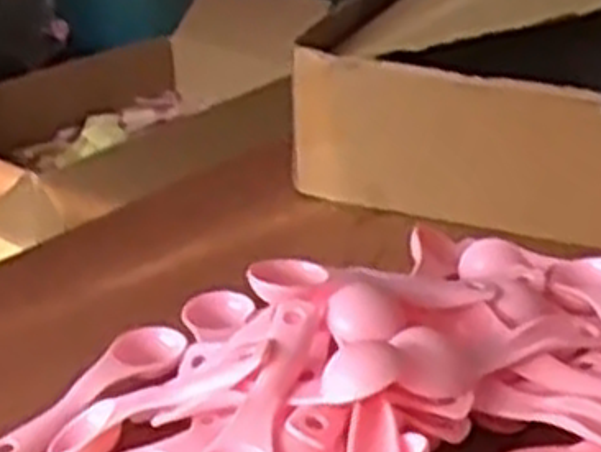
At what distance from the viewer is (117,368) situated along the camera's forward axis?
0.56m

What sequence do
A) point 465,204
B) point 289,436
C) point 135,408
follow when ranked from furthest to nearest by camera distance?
1. point 465,204
2. point 135,408
3. point 289,436

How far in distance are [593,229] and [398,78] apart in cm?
15.0

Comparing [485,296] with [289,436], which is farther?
[485,296]

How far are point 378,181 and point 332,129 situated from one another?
0.157 feet

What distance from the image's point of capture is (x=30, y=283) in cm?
64.8

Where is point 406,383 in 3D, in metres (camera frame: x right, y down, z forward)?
(0.041, 0.062, 0.458)

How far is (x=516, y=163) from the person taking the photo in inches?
28.02

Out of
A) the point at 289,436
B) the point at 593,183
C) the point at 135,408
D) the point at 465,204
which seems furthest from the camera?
the point at 465,204

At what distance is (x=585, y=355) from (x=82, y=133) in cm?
203.8

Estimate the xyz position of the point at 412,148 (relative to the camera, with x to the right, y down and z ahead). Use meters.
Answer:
(0.071, -0.049, 0.740)

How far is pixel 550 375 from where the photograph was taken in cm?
50.6

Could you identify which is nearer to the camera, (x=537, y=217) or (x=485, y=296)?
(x=485, y=296)

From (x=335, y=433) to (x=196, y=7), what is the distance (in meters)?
2.40

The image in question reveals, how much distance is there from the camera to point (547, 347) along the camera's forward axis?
510 millimetres

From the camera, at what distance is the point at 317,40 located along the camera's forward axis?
2.540 feet

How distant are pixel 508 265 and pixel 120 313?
22.0 cm

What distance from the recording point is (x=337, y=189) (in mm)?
773

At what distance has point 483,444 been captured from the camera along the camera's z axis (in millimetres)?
515

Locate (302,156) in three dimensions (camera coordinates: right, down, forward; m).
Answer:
(0.002, -0.045, 0.761)

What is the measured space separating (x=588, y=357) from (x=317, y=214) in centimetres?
26.4

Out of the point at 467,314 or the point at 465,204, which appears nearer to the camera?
the point at 467,314

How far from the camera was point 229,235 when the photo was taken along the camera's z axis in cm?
73.1
